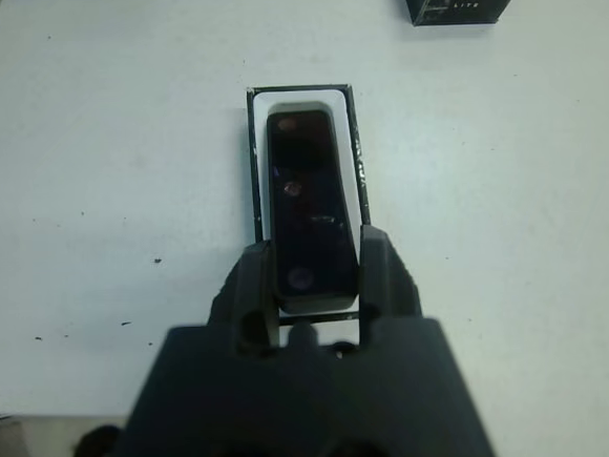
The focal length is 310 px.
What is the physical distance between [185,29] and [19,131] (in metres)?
0.098

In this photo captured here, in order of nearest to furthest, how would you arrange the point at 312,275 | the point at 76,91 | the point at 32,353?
the point at 312,275
the point at 32,353
the point at 76,91

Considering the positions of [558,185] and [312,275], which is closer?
[312,275]

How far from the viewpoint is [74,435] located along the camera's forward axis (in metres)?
0.120

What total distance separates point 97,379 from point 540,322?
20.3cm

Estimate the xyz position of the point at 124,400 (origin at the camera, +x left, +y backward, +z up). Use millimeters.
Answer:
(75, -125, -71)

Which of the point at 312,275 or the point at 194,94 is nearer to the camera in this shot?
the point at 312,275

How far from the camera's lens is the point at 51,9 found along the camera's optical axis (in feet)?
0.577

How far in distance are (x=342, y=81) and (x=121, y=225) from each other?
0.134 meters

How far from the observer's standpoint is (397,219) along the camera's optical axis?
154mm

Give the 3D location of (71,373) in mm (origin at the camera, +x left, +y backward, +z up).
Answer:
(97, -127, -60)

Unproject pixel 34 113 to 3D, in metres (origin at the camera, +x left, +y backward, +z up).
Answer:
(0.133, -0.158, 0.056)

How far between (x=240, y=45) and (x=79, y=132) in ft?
0.307

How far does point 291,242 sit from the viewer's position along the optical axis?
0.360ft

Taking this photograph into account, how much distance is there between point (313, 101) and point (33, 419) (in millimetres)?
179

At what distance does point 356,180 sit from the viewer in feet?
0.437

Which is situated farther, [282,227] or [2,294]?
[2,294]

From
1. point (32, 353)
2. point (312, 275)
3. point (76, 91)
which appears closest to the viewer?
point (312, 275)

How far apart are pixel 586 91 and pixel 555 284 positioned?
0.407ft

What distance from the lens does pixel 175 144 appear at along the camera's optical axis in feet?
0.520

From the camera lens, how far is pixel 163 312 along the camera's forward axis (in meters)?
0.136

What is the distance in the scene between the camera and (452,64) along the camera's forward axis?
18.3 centimetres

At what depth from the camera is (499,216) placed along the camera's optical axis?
15.9 centimetres
